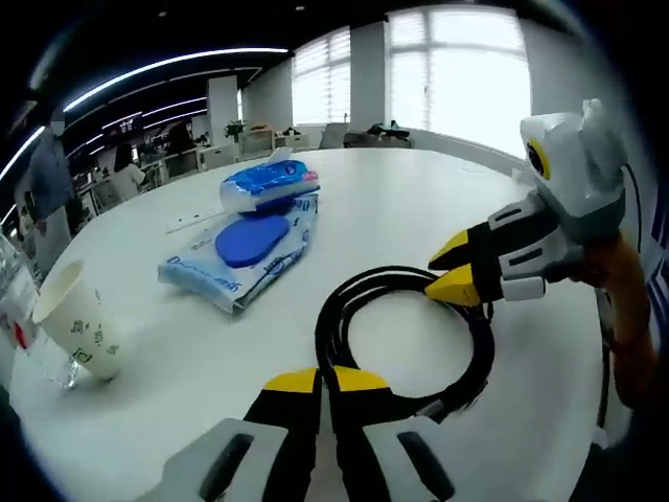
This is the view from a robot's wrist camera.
Who is nearer to the camera, point <367, 356> or point <420, 178>? -> Point <367, 356>.
Identify whichever of point <364, 155> and point <355, 379> lies farther from the camera. -> Point <364, 155>.
what is distance between point <367, 356> and point <264, 137>
Measure in cm. -> 303.7 centimetres.
Which is farther away in this picture, point <264, 137> or point <210, 183>? -> Point <264, 137>.
Say the depth of point <314, 279>. Measure in cm. -> 20.6 centimetres.
How far is point <420, 178> from point <364, 155> (cm)? -> 41.6 centimetres.
